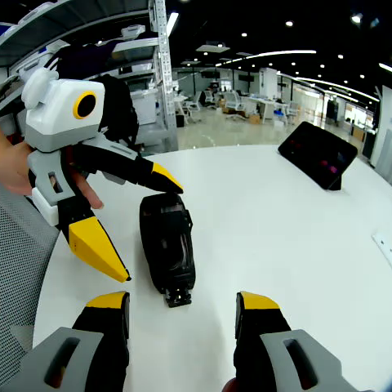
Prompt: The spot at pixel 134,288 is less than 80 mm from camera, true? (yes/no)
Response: No.

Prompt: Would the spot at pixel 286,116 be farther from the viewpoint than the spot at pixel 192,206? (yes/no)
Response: Yes.

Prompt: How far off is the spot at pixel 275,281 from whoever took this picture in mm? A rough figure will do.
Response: 170

